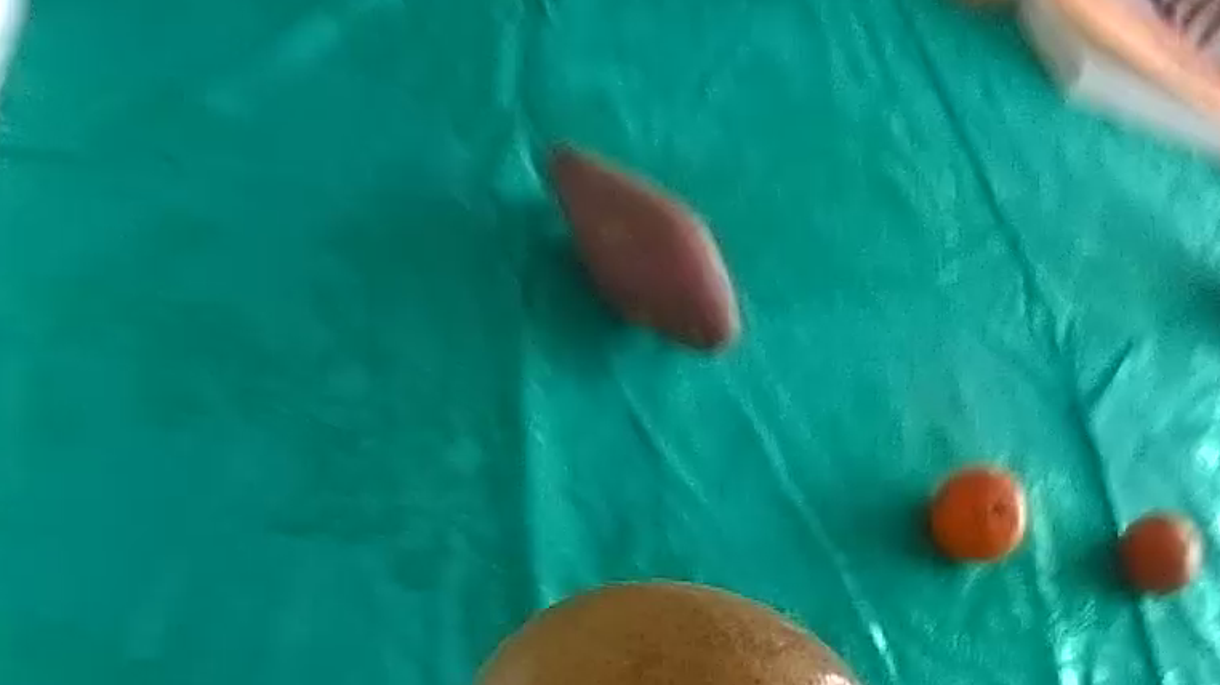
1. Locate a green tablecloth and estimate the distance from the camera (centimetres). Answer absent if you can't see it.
(295, 392), 26.3 centimeters
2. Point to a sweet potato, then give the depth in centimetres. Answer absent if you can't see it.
(642, 248), 29.6 centimeters
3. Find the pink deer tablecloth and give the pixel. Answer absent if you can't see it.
absent
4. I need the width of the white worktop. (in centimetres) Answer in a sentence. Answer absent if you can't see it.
absent
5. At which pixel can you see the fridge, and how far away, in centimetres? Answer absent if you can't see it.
absent
